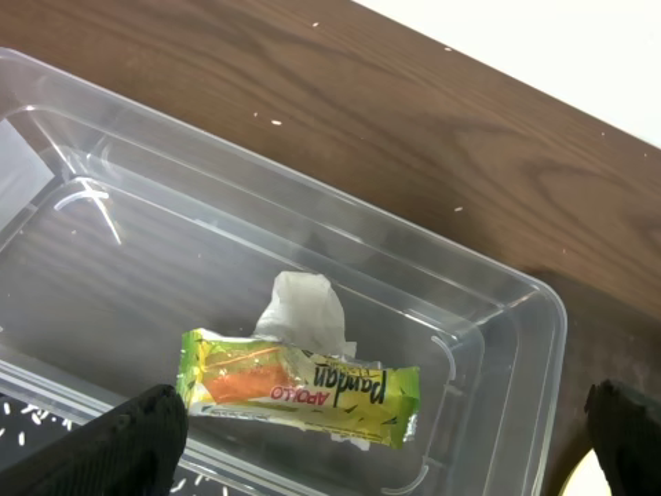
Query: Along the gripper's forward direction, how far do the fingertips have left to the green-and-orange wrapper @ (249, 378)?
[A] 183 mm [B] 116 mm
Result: B
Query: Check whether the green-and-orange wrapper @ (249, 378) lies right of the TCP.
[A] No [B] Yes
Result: A
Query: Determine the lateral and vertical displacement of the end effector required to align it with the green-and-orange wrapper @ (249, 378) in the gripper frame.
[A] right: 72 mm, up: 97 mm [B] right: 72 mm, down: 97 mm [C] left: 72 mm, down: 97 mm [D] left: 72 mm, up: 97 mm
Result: C
